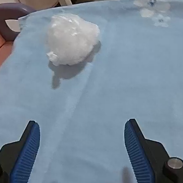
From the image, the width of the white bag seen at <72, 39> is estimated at 59 mm.
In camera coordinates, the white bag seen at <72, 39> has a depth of 218 mm.
